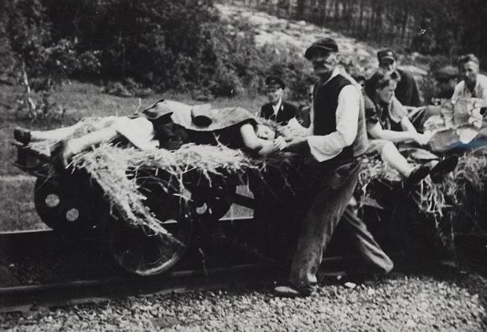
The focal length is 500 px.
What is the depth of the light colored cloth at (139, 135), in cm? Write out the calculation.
Edge pixels: (122, 117), (157, 146)
Actual size ≈ 37.3 cm
Size in the image = √((157 − 122)² + (146 − 117)²) = 45 px
Depth = focal length × actual size ÷ size in the image = 500 × 37.3 ÷ 45 = 414.4 cm
